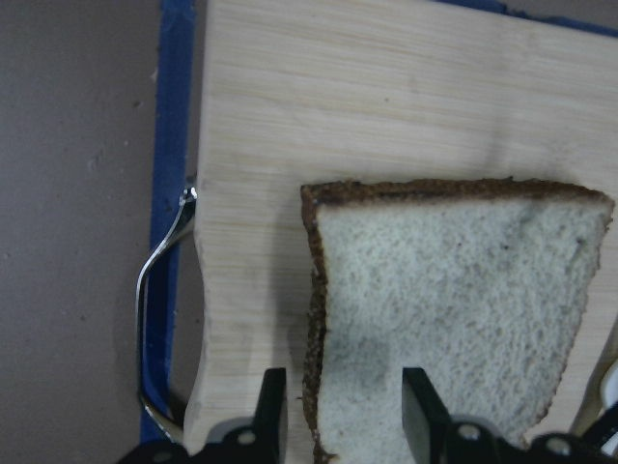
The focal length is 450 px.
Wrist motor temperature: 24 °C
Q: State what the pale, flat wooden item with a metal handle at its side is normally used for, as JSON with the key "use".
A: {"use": "cutting or serving food on"}
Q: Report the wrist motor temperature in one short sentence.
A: The wrist motor temperature is 24 °C.
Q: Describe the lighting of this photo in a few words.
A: Dim, with soft shadows
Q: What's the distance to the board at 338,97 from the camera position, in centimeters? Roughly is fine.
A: 14
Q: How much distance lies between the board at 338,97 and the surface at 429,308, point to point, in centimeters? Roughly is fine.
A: 8
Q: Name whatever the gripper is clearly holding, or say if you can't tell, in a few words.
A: Can't tell; fingers are over the bread
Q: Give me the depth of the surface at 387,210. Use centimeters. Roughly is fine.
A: 14
